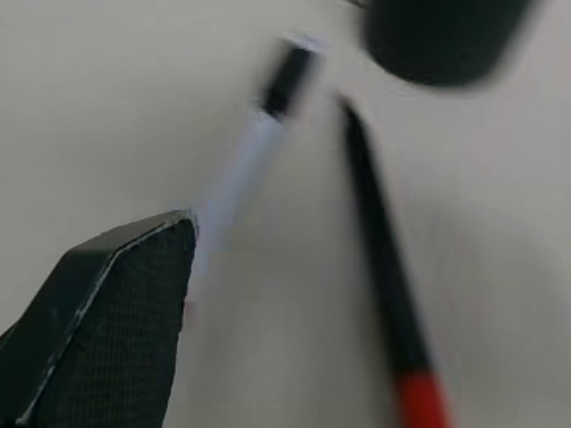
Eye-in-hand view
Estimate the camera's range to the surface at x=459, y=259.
16.9 centimetres
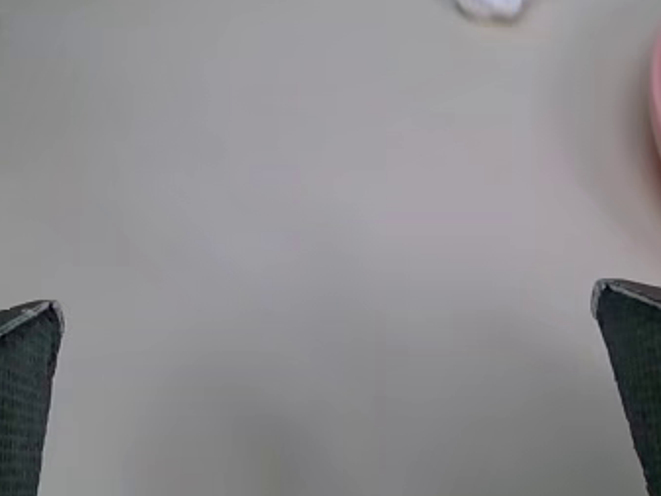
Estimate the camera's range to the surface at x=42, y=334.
8.9 centimetres
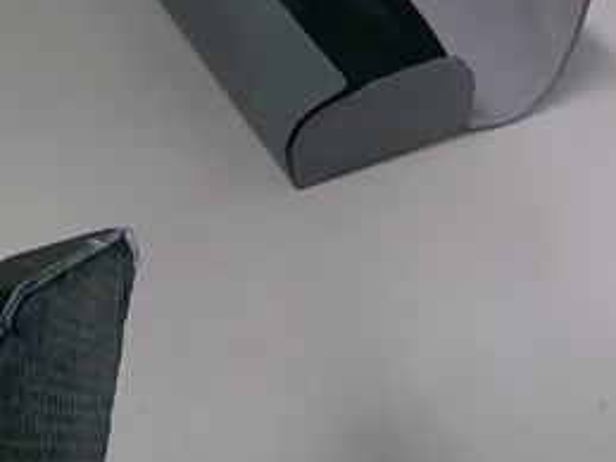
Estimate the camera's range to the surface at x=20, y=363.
7.3 centimetres
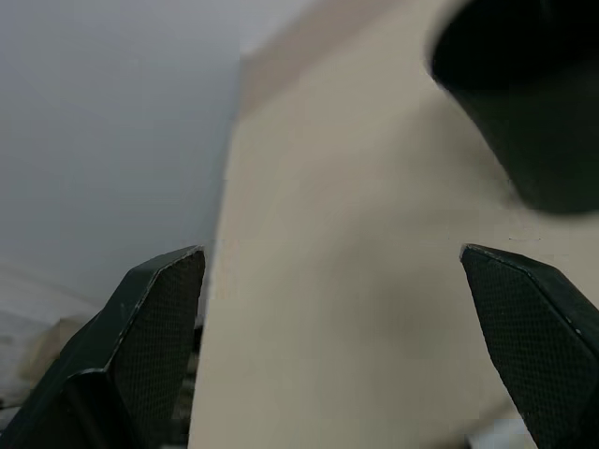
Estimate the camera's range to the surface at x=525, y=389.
7.4 centimetres
